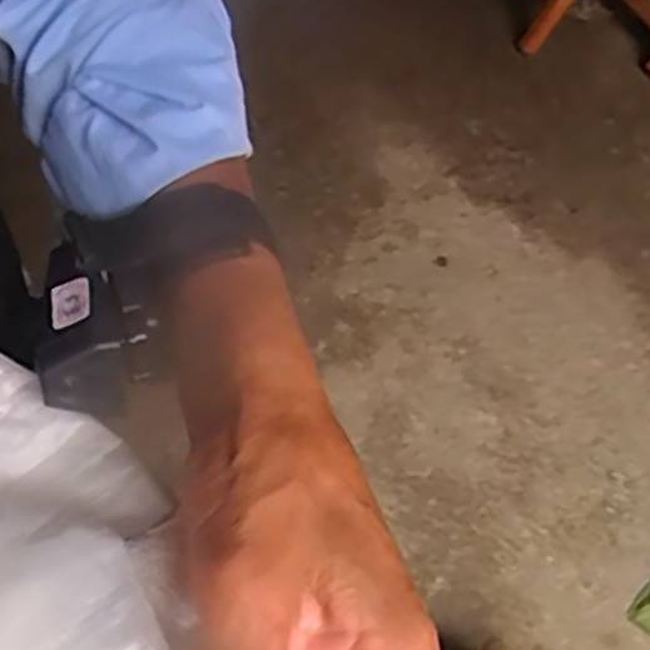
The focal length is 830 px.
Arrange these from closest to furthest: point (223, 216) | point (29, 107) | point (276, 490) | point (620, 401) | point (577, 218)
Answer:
1. point (276, 490)
2. point (223, 216)
3. point (29, 107)
4. point (620, 401)
5. point (577, 218)

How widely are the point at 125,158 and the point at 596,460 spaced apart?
2.024ft

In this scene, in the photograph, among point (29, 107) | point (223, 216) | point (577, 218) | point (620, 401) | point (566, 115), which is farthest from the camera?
point (566, 115)

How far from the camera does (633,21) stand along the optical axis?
119.9 cm

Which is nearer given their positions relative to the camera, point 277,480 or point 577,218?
point 277,480

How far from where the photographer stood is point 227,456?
0.740 feet

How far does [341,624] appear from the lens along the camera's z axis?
0.692 feet

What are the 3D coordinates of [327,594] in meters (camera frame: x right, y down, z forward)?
(0.001, 0.070, 0.211)

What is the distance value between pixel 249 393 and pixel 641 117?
1.01 meters

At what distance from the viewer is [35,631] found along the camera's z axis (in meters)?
0.21

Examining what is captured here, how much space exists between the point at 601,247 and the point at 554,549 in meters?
0.40

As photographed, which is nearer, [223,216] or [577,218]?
[223,216]

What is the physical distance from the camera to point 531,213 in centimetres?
99.7

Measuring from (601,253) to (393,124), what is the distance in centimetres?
29.9

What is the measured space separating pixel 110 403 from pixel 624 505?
61.4 centimetres

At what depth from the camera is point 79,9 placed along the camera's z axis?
33.8 cm

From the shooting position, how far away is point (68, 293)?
298 mm

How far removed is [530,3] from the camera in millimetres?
1236

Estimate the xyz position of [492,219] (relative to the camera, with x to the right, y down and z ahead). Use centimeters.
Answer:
(18.8, -11.5, 98.0)

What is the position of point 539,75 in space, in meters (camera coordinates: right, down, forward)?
(0.285, -0.329, 1.198)

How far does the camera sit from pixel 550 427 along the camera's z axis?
81.2 cm

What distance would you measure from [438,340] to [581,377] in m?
0.15

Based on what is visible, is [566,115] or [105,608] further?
[566,115]
